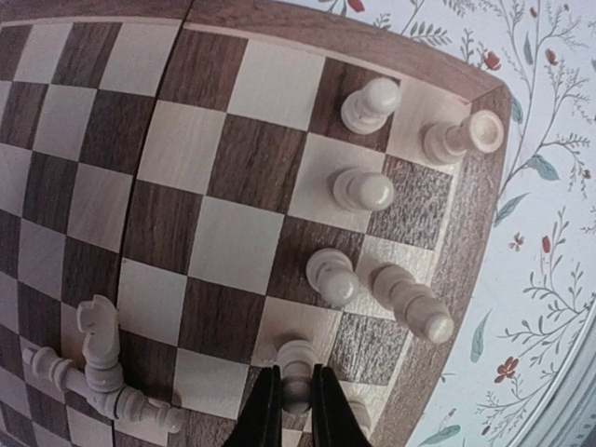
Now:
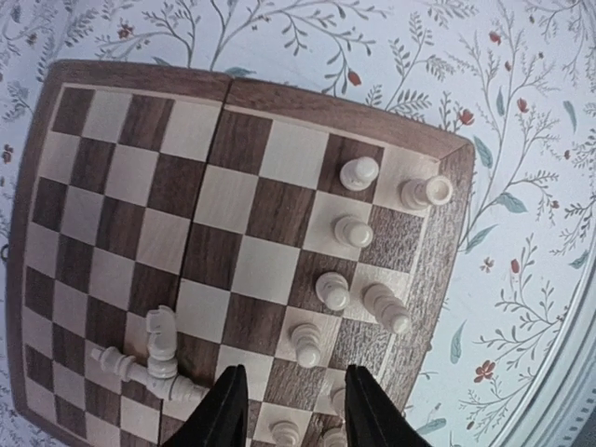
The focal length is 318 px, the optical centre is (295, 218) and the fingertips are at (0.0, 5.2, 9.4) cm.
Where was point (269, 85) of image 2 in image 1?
out of view
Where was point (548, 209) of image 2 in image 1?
[580, 179]
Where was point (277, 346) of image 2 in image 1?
[253, 351]
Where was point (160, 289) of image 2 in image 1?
[97, 272]
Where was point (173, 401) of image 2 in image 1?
[121, 420]
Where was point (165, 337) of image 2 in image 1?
[101, 339]
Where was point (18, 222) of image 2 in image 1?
out of view
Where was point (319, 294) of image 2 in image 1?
[312, 280]
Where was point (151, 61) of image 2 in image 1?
out of view
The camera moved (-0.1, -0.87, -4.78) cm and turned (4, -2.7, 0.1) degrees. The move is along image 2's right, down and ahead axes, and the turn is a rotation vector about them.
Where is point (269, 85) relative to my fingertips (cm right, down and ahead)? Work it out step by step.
Match in image 1: out of view, so can't triangulate
Estimated depth ≈ 15.8 cm
Right of the camera ≈ -1.4 cm
Down from the camera ≈ -7.1 cm
From the fingertips = (right, down, depth) - fingertips = (-1.4, -7.1, 15.8) - (0.0, 5.2, 9.4) = (-1.4, -12.3, 6.4) cm
Between the fingers? no
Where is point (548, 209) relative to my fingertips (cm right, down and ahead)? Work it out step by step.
Match in image 1: (580, 179)
Lens distortion: too large to triangulate
Estimated depth ≈ 18.4 cm
Right of the camera ≈ 18.7 cm
Down from the camera ≈ -0.7 cm
From the fingertips = (right, down, depth) - fingertips = (18.7, -0.7, 18.4) - (0.0, 5.2, 9.4) = (18.7, -5.9, 9.0) cm
Between the fingers? no
